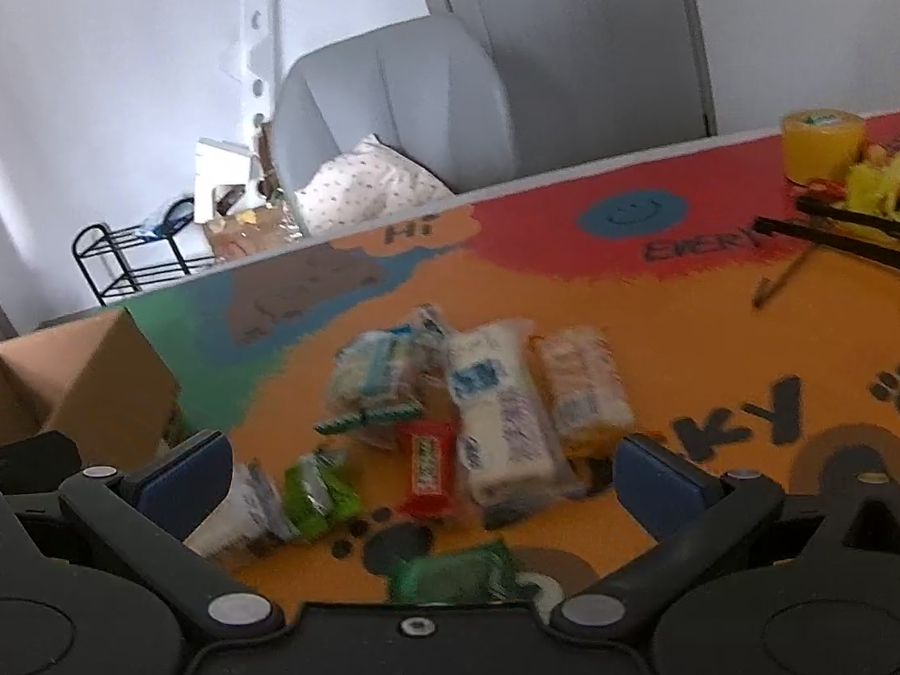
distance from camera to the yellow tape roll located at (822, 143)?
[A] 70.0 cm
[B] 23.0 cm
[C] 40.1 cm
C
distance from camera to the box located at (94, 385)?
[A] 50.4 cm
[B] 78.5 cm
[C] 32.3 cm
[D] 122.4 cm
C
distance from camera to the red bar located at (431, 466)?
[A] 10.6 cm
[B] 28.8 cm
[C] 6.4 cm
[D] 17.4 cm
B
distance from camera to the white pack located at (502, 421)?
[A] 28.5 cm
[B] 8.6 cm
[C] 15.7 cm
A
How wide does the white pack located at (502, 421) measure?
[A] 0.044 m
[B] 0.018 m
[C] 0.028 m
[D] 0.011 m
A
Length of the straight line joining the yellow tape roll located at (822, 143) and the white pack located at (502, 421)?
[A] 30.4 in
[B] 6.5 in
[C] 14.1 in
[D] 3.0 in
C
